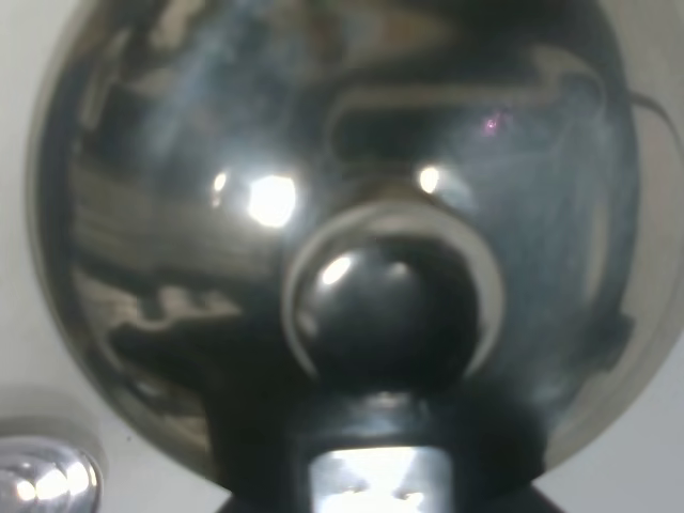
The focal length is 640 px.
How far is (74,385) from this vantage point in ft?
0.81

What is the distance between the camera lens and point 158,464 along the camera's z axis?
0.30 meters

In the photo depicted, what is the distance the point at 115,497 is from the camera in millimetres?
291

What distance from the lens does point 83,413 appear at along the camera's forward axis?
25.7 centimetres

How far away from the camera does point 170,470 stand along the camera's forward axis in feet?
1.00

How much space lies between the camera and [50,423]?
24.9 centimetres

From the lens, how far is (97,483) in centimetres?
27.9

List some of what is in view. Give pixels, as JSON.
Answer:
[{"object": "stainless steel teapot", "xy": [321, 192]}]

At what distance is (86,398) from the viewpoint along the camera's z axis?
0.832 feet
